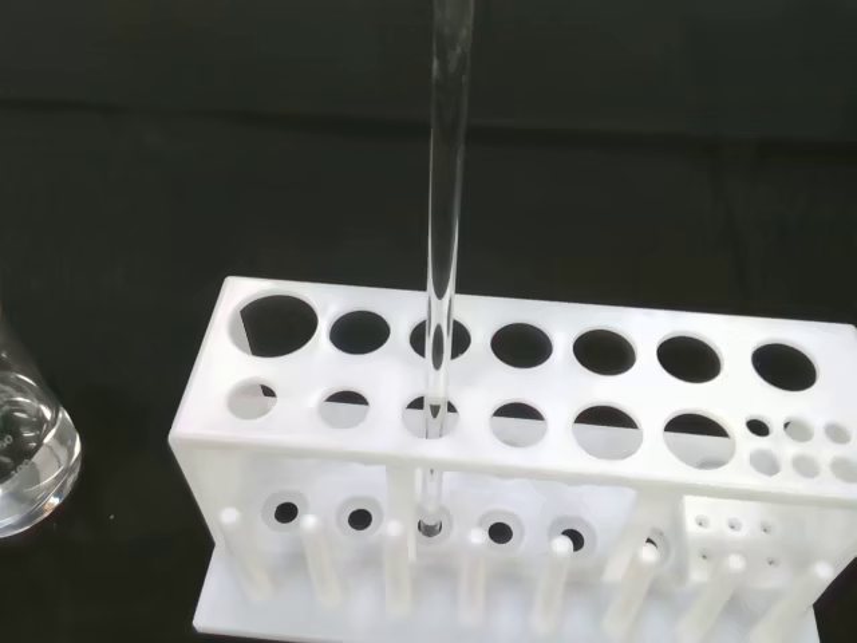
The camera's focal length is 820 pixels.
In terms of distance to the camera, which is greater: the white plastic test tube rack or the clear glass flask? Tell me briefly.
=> The clear glass flask is farther.
